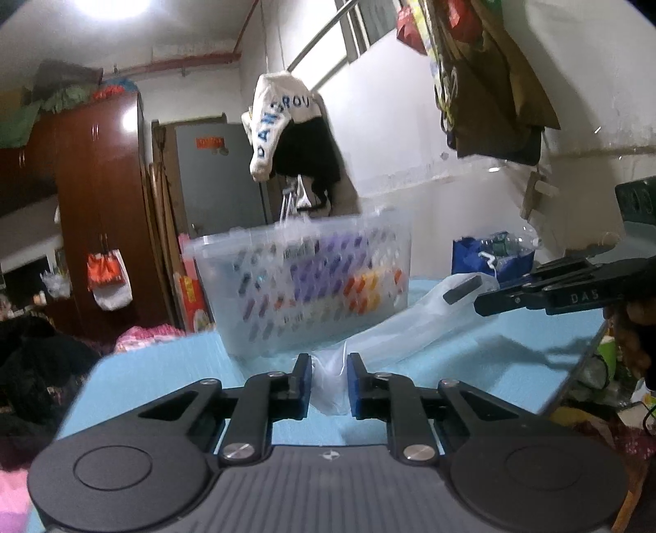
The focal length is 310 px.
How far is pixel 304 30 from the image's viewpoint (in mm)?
1408

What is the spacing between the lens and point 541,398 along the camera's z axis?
0.546ft

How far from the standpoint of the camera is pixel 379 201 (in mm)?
1320

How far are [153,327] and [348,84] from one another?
222.5 cm

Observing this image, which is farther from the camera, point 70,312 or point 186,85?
point 186,85

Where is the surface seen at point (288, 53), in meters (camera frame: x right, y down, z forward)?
(-0.278, -1.670, 1.649)

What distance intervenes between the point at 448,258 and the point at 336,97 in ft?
3.378

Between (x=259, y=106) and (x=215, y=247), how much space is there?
1333 mm

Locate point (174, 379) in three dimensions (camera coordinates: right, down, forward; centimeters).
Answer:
(-16.1, 9.2, 28.2)

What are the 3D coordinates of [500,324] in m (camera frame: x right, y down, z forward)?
(0.194, 0.037, 0.304)

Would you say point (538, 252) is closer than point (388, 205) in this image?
Yes

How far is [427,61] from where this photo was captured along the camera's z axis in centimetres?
83.7

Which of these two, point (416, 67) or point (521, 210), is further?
point (416, 67)

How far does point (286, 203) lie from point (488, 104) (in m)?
1.664

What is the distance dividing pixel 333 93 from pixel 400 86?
52.6cm

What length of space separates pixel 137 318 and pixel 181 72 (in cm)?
258.1

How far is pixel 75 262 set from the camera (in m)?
1.816

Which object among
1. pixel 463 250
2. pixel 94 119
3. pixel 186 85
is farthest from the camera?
pixel 186 85

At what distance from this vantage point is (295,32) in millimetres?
1492

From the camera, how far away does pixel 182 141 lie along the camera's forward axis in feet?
7.676

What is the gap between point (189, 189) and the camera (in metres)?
2.451

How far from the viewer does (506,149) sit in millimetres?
577

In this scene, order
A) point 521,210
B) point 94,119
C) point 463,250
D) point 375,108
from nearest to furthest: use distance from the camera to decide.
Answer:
point 521,210, point 463,250, point 375,108, point 94,119
